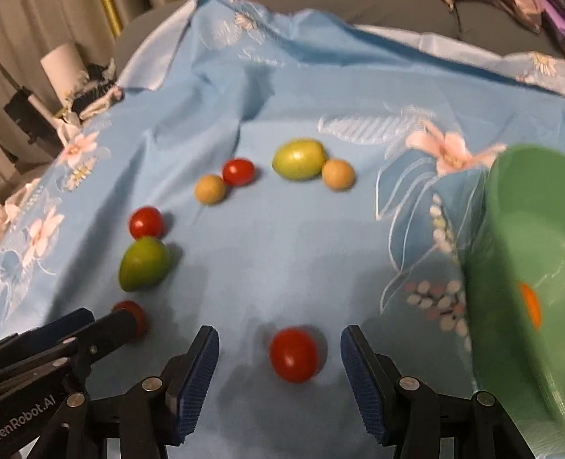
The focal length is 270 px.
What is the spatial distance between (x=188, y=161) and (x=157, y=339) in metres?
0.164

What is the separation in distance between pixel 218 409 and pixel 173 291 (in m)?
0.090

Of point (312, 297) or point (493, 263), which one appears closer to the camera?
point (493, 263)

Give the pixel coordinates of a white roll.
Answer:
[59,66]

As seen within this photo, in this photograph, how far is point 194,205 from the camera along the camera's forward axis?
0.236 m

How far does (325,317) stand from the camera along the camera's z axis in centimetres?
15.5

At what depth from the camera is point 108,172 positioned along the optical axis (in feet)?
1.000

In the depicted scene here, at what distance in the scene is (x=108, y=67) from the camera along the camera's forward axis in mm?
529

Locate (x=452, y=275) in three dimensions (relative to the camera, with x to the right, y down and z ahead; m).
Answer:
(0.090, 0.022, 0.124)

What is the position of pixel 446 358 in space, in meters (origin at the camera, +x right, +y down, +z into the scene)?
(0.078, 0.058, 0.102)

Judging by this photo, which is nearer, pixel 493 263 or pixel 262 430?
pixel 493 263

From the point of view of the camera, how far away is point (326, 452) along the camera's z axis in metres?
0.099

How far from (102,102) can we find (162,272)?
60.3cm

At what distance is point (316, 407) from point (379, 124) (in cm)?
22.8

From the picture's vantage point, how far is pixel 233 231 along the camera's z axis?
0.210 meters

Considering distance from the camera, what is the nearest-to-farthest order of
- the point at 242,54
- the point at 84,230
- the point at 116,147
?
the point at 84,230
the point at 116,147
the point at 242,54

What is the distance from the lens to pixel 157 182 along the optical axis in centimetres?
24.8

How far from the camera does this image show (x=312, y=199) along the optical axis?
218 millimetres

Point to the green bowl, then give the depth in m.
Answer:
(500, 240), 0.083 m
